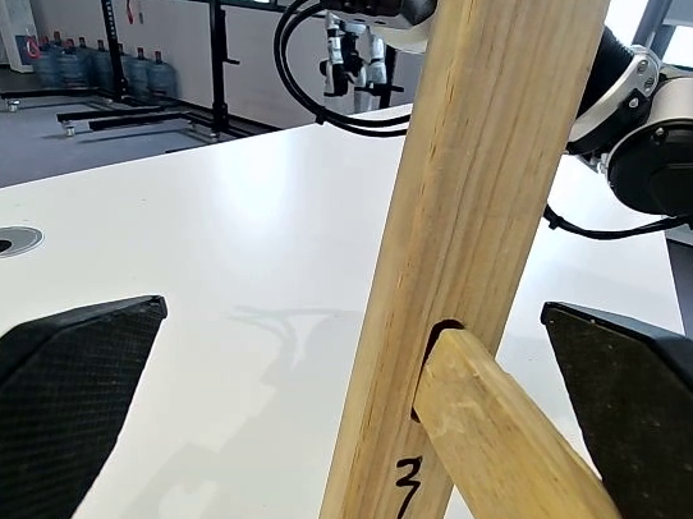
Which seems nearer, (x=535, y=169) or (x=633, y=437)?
(x=633, y=437)

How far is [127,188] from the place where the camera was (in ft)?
1.617

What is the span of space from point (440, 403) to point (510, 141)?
7.2 cm

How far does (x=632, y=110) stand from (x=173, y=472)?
35.3cm

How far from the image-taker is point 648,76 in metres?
0.242

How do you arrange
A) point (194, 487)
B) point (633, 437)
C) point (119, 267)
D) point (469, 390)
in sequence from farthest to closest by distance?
point (119, 267) → point (194, 487) → point (469, 390) → point (633, 437)

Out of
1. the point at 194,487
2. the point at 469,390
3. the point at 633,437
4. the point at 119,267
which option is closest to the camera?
the point at 633,437

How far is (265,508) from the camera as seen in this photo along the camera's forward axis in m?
0.202

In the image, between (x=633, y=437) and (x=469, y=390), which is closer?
(x=633, y=437)

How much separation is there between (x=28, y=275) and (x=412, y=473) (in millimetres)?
360

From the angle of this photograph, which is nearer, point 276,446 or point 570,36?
point 570,36

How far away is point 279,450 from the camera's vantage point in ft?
0.756

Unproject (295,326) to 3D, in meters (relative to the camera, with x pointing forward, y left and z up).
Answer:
(0.325, 0.042, -0.057)

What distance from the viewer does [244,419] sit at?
9.70 inches

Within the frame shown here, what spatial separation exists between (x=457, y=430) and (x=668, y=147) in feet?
0.838

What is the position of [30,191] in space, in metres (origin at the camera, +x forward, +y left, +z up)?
(0.457, 0.356, 0.077)

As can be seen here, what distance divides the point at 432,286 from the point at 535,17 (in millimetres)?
69

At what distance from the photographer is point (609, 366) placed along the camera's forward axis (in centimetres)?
6.9

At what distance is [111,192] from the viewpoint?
1.576 ft

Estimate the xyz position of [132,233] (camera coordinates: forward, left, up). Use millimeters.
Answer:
(409, 218, 26)

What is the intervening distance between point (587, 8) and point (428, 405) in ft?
0.361

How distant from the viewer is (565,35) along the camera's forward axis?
9.6 centimetres

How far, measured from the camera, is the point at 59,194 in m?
0.456
